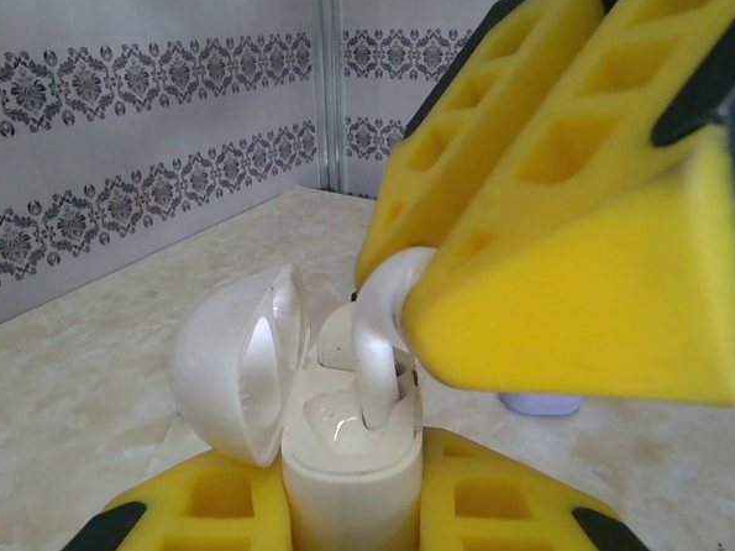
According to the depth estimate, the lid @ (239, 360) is 6.5 centimetres from the camera.
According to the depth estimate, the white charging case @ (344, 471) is 6.1 centimetres from the camera.
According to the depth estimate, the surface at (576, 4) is 7.8 centimetres from the camera.
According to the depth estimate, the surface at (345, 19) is 75.9 centimetres from the camera.
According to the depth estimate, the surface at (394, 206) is 8.4 centimetres from the camera.
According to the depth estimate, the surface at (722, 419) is 34.8 centimetres from the camera.
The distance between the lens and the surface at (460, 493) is 6.9 centimetres.
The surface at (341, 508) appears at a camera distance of 6.2 centimetres.
